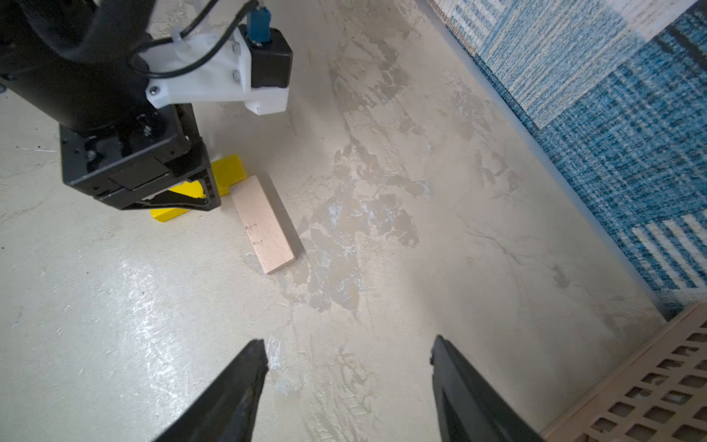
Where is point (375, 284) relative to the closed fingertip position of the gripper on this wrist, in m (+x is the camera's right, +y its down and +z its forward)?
(0.024, 0.009, 0.148)

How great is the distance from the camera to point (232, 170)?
24.9 centimetres

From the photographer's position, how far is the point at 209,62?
0.15 meters

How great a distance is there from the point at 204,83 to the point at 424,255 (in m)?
0.23

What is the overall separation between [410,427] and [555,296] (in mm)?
189

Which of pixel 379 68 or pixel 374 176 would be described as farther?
pixel 379 68

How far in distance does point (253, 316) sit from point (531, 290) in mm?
275

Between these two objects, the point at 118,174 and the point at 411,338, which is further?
the point at 411,338

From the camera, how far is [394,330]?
232 millimetres

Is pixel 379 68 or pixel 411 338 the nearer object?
pixel 411 338

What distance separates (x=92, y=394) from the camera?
0.656ft

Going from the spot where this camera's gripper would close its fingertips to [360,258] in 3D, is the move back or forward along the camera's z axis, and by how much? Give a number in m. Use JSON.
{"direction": "forward", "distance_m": 0.154}

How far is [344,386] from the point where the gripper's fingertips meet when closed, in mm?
148

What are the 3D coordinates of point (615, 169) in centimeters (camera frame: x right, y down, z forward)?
(28.9, -5.0, 26.8)

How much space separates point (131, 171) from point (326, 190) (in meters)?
0.16

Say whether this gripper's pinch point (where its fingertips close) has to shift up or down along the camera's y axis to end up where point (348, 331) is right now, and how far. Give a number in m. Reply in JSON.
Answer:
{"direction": "down", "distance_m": 0.046}

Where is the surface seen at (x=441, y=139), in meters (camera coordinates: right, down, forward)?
(0.111, -0.089, 0.299)

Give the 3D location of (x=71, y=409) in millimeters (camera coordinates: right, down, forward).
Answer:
(-221, 141, 196)

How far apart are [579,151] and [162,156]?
411 millimetres

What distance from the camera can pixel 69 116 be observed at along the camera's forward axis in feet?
0.42

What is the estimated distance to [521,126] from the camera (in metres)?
0.32

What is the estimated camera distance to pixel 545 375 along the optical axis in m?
0.23

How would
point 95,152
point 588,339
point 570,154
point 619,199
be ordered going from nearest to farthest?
point 95,152 < point 588,339 < point 619,199 < point 570,154

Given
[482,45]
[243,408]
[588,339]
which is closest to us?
[243,408]

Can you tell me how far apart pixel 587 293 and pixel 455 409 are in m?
0.28

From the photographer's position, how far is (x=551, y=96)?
29.4 cm

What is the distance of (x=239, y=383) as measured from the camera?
0.07 m
